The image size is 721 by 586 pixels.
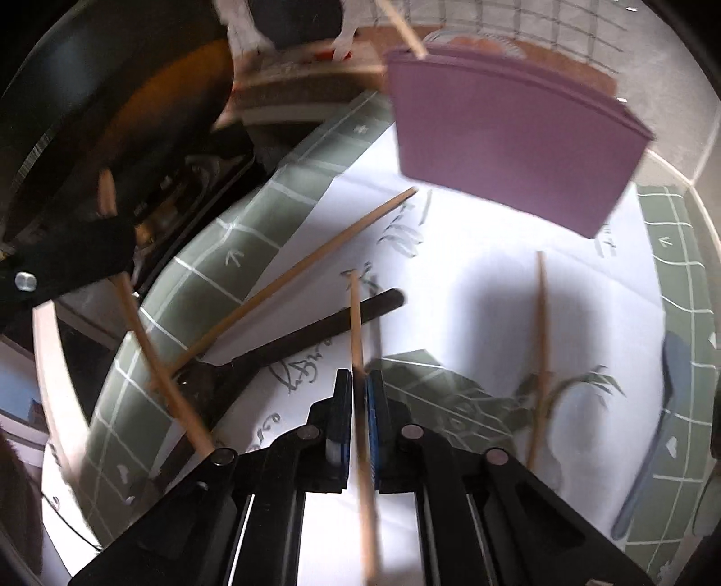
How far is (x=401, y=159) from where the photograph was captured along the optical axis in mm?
192

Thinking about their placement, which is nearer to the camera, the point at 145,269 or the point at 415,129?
the point at 415,129

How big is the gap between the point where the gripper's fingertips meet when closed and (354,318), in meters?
0.034

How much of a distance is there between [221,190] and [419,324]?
0.752ft

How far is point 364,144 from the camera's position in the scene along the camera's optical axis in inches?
9.26

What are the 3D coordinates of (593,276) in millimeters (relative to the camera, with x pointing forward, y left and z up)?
(143, -164, 20)

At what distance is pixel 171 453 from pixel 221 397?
55mm

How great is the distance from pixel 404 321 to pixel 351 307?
3.0 cm

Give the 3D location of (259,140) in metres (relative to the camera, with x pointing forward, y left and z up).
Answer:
(0.284, 0.125, 0.205)

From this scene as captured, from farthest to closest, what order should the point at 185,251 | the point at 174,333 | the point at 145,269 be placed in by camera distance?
the point at 145,269 > the point at 185,251 > the point at 174,333

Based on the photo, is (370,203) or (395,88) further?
(370,203)

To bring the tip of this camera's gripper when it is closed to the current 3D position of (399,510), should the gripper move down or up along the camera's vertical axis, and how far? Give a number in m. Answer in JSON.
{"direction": "down", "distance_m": 0.059}

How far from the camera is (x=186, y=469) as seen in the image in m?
0.117

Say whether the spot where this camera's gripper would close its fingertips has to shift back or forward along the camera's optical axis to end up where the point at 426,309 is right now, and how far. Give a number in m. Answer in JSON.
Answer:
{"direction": "forward", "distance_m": 0.022}

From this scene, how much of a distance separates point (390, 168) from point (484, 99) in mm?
107

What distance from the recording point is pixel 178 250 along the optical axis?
8.14 inches

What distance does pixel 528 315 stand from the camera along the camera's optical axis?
14.0 centimetres

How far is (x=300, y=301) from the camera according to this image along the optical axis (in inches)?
6.48

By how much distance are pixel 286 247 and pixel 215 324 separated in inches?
2.79

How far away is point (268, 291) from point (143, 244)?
0.188 metres

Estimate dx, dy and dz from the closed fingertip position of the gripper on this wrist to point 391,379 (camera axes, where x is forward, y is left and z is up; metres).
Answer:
(0.007, -0.015, -0.001)

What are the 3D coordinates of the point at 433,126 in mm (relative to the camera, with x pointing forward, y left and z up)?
(152, -49, 119)

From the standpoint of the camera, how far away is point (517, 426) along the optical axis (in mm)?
114

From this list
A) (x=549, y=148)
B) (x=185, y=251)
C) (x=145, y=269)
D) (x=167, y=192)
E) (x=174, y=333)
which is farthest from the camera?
(x=167, y=192)

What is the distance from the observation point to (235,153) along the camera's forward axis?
0.813 feet

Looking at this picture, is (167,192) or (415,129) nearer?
(415,129)

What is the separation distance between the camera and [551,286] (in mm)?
145
